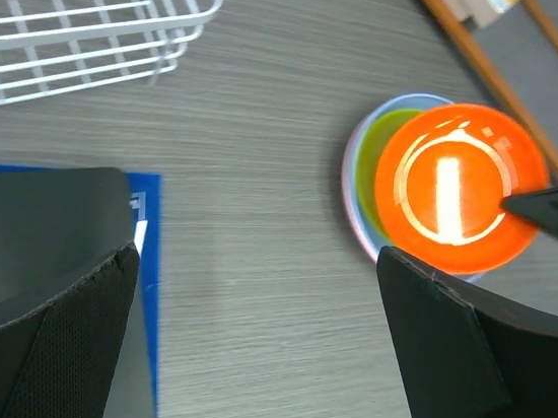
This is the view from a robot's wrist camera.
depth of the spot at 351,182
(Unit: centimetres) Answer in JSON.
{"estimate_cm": 36.7}
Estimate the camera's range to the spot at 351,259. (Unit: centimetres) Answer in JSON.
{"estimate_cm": 38.6}
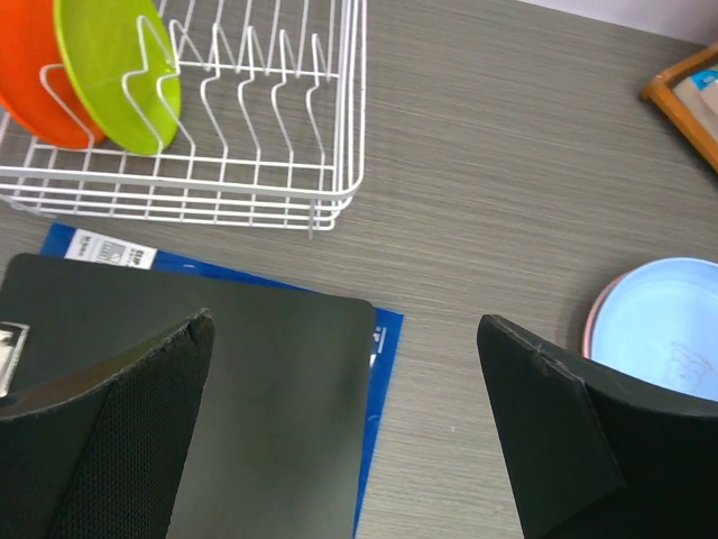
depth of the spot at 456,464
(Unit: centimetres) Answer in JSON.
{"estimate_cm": 35.8}
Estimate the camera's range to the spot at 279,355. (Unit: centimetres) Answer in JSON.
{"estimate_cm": 35.9}
